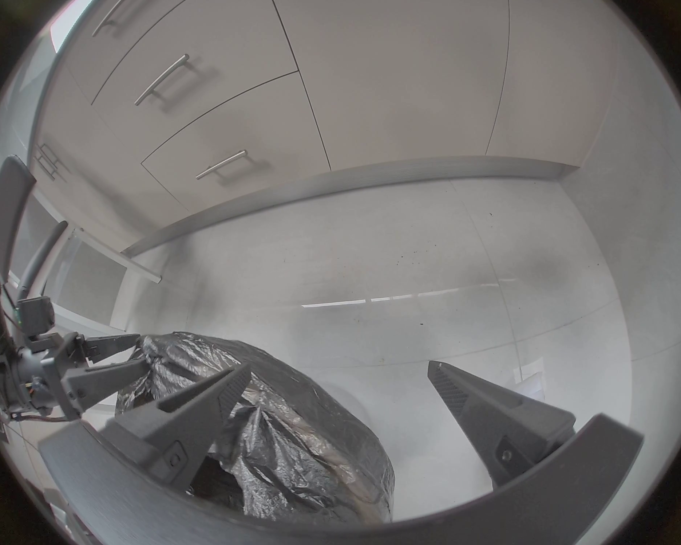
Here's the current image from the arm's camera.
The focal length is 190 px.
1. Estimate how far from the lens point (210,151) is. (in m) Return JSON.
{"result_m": 0.321}
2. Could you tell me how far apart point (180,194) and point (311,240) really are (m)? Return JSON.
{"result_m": 0.408}
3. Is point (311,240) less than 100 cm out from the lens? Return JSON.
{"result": true}
